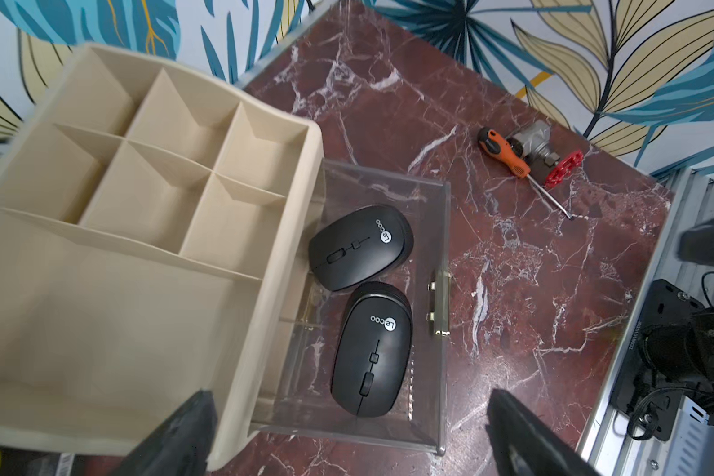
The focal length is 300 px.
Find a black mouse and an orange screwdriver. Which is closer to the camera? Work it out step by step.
Black mouse: at (372, 353), depth ≈ 23.3 cm
Orange screwdriver: at (495, 146), depth ≈ 50.0 cm
Depths: 23.3 < 50.0
Closer to the camera: black mouse
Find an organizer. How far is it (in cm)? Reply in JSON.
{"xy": [103, 288], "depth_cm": 19.3}
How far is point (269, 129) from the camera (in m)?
0.225
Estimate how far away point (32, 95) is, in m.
0.345
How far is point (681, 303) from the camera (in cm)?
43.6
